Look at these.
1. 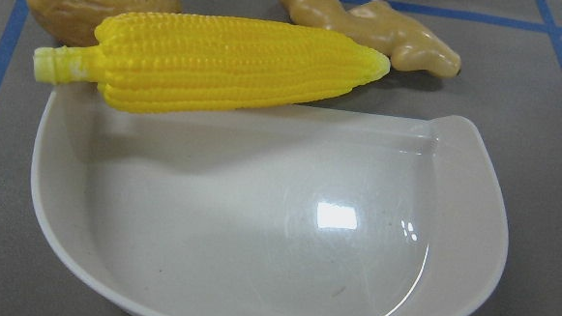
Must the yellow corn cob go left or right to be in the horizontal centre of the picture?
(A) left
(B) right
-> (B)
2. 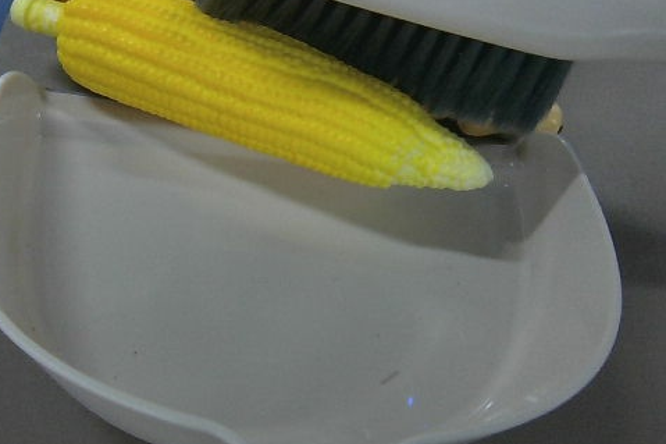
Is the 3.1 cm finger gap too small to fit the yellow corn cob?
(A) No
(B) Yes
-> (B)
